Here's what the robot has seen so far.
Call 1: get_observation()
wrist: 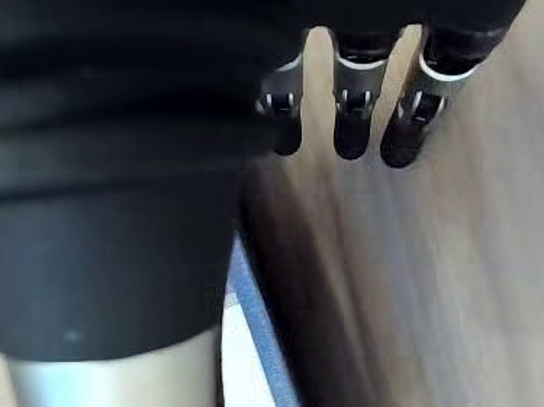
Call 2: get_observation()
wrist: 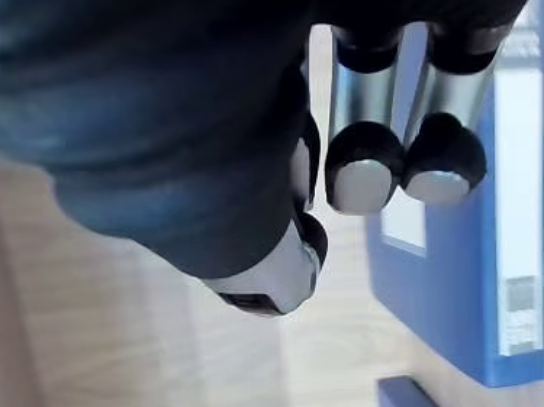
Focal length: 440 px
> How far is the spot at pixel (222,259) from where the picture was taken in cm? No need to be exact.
8 centimeters.
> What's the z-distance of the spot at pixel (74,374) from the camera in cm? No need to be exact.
42 centimeters.
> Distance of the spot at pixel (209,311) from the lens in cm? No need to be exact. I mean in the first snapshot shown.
6 centimeters.
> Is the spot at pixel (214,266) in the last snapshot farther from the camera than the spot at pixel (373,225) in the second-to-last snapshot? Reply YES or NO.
NO.
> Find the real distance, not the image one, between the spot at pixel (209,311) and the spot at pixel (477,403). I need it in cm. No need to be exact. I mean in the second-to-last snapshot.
15 centimeters.
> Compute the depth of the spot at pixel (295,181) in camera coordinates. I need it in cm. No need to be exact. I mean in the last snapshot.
10 centimeters.
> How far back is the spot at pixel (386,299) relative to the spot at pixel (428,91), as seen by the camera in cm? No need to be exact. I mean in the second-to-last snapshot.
7 centimeters.
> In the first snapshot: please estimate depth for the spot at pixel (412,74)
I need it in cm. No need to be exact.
13 centimeters.
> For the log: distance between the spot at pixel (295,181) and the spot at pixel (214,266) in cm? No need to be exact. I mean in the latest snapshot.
3 centimeters.
